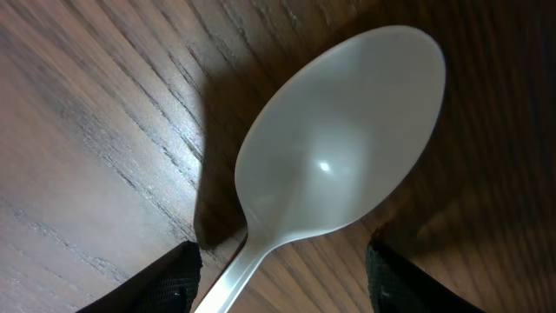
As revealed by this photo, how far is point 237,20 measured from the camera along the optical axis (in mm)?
63

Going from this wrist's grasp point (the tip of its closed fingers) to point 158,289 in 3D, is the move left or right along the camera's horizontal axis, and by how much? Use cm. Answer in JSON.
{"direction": "left", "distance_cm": 2.8}

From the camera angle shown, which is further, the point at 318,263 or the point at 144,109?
the point at 318,263

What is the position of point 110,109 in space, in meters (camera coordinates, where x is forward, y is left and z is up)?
(0.076, 0.046, 0.013)

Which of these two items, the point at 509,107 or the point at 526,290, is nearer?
the point at 509,107

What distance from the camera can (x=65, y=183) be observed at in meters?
0.090

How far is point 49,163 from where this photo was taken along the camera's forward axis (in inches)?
3.41

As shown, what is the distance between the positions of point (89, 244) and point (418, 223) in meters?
0.116

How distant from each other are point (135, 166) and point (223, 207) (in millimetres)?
29

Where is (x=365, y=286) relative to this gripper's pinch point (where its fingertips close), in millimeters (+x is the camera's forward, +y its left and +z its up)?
(9, -32, -14)

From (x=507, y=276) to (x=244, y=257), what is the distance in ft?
0.298

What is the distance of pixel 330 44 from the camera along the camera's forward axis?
2.52 inches

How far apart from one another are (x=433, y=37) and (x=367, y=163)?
3.3 centimetres

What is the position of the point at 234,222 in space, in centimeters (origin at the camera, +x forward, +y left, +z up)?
(9.3, 1.5, -2.1)

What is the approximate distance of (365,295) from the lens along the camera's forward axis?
106 mm

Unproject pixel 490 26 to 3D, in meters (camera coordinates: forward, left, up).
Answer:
(0.060, -0.045, 0.028)

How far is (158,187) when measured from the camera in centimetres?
8.8

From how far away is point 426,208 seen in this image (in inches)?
3.33

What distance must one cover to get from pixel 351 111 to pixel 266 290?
7.9cm

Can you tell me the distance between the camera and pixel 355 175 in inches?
2.97

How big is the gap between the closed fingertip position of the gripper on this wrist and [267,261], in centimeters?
0.8

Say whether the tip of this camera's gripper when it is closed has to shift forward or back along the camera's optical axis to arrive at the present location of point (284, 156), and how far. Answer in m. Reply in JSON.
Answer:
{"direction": "back", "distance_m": 0.021}

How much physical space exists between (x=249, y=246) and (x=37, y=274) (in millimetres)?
95

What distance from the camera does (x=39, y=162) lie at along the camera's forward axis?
0.285 ft
